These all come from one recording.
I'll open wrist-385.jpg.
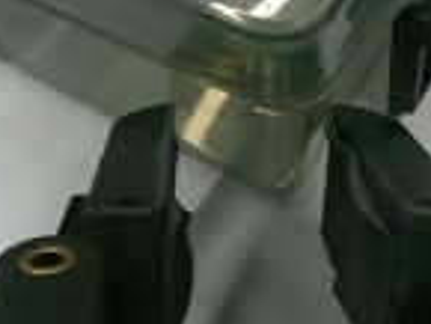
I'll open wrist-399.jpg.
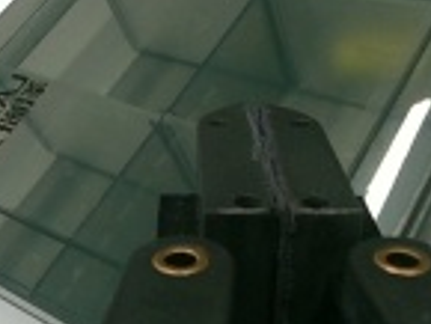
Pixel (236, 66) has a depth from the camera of 17 centimetres.
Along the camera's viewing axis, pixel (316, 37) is 17 centimetres out.
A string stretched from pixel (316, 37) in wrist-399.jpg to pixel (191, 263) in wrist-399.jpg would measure 11 centimetres.
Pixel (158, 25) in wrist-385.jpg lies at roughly 8 centimetres from the camera.
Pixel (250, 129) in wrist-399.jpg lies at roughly 11 centimetres from the camera.
